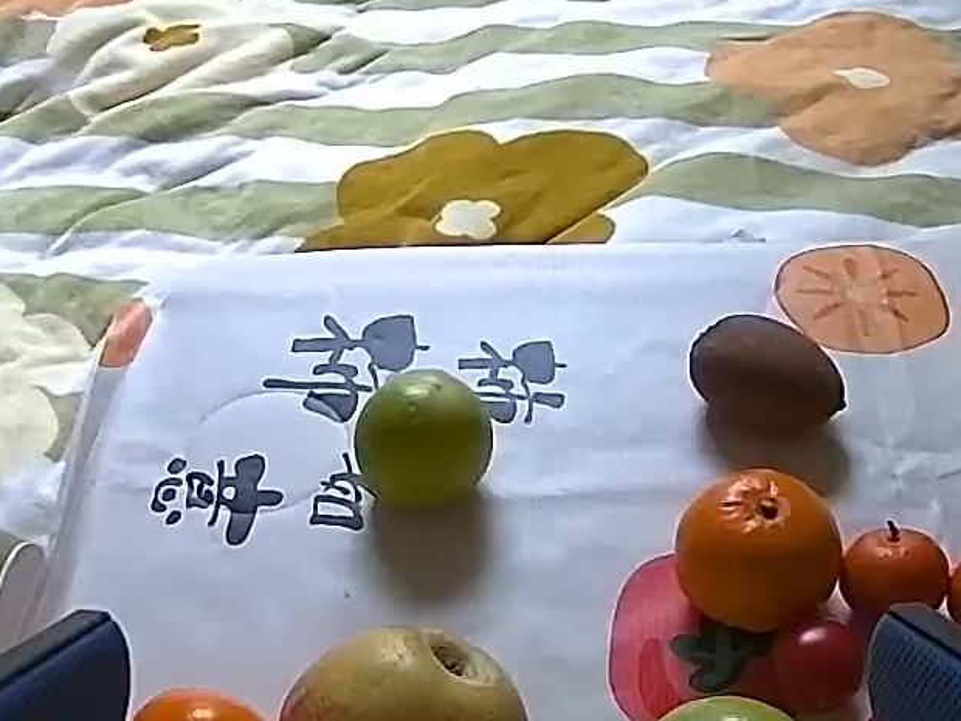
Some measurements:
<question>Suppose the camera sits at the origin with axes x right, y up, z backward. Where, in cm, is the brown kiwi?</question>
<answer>(10.5, -0.5, -44.9)</answer>
